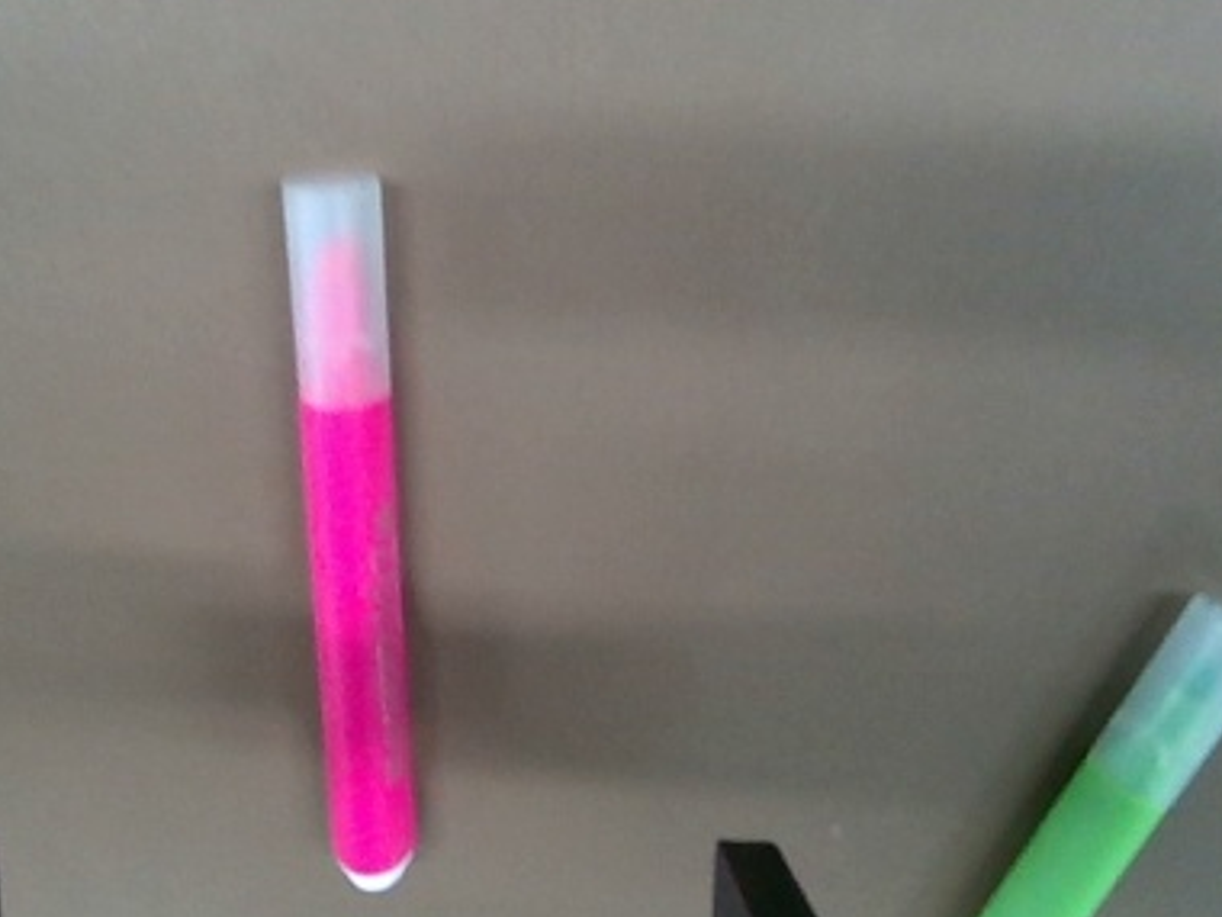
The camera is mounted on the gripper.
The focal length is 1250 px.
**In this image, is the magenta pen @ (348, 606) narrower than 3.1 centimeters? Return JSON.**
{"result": true}

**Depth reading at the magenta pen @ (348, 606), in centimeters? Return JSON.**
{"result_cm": 21.5}

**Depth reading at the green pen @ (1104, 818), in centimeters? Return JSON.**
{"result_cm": 22.0}

